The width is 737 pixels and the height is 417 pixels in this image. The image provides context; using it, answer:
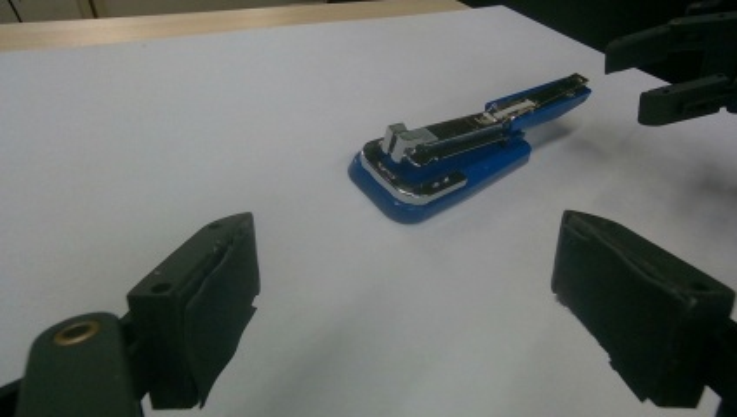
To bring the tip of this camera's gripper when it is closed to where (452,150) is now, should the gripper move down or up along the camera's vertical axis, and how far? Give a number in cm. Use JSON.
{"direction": "up", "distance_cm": 4.2}

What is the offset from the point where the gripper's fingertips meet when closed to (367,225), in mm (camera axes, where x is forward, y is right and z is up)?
(87, -10, -1)

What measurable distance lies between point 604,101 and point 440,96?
191 millimetres

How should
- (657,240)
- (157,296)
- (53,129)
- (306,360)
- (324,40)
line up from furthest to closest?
(324,40), (657,240), (53,129), (306,360), (157,296)

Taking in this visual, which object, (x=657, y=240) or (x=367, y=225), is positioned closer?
(x=367, y=225)

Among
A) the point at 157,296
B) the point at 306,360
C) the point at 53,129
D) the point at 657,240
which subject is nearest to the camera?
the point at 157,296

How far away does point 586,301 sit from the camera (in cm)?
8.1

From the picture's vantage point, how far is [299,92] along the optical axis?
280 mm

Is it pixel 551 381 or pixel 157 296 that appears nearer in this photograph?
pixel 157 296

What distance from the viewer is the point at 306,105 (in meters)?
0.270

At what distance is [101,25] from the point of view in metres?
0.339

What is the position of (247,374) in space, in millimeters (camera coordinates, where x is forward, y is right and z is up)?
(138, -44, -61)

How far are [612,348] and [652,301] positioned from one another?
0.016 m

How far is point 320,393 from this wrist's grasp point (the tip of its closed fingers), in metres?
0.071

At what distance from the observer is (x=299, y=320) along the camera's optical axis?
0.156m

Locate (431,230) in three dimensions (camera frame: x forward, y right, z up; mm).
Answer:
(207, 34, -12)

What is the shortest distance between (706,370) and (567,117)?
325 mm

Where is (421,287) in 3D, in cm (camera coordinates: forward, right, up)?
(17.9, 2.5, -3.7)

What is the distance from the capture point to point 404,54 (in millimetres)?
365

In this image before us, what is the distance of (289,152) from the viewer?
0.231m

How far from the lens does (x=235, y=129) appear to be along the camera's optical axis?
0.773 ft

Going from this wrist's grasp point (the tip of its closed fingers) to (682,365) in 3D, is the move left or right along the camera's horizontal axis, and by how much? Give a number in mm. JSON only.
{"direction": "right", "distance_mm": 42}

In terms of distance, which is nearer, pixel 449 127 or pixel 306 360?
pixel 306 360

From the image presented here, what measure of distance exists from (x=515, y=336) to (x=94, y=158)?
0.228 meters

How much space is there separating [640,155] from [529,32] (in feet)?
0.861

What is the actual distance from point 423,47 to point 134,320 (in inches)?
15.24

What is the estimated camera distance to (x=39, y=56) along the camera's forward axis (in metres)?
0.249
